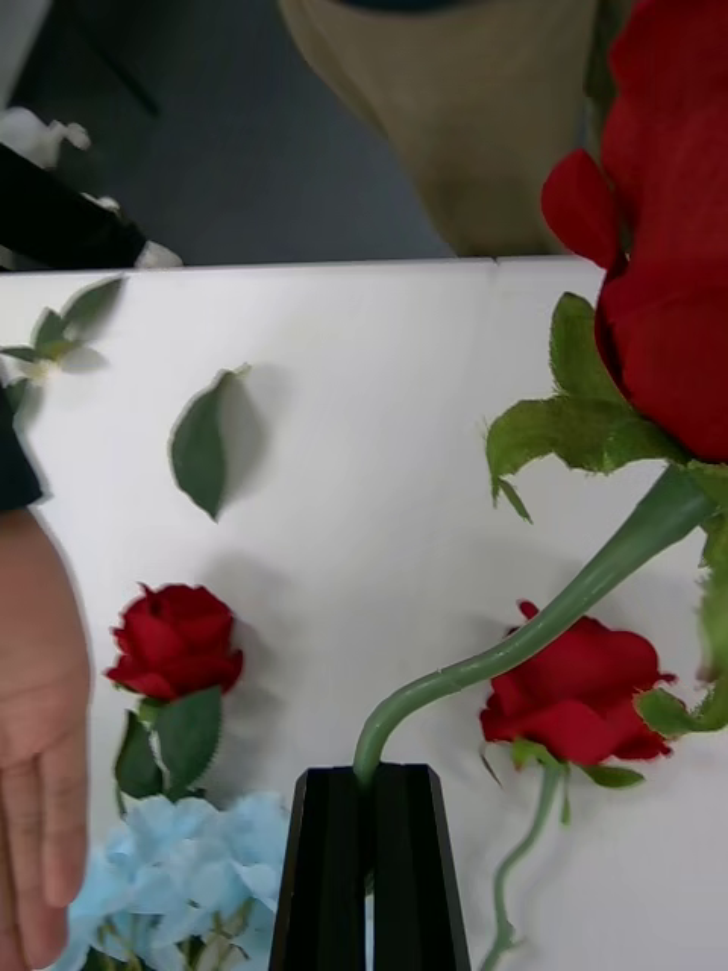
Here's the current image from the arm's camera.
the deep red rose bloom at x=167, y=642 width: 6 cm
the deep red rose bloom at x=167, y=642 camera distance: 33 cm
